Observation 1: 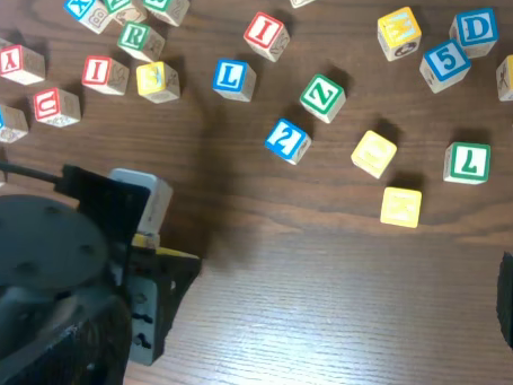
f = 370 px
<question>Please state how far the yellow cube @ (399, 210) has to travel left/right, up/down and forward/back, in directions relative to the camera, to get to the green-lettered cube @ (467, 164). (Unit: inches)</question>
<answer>right: 2.1 inches, up: 1.5 inches, back: 0.2 inches</answer>
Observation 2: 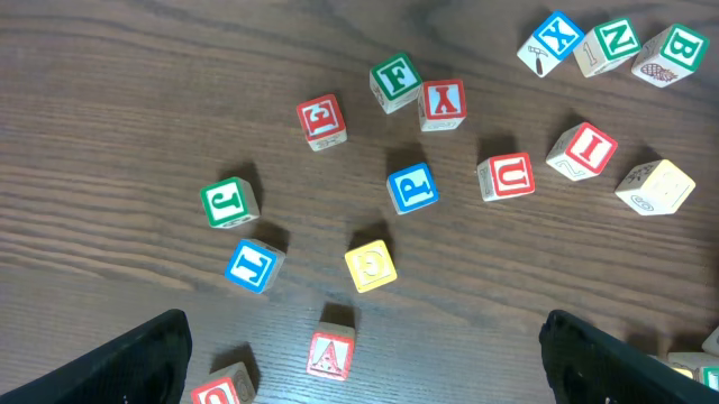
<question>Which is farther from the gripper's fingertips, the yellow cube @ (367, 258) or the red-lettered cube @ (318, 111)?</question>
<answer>the red-lettered cube</answer>
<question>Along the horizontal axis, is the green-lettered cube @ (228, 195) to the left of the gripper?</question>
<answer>yes</answer>
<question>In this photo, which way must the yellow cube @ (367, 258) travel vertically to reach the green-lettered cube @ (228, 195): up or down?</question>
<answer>up</answer>
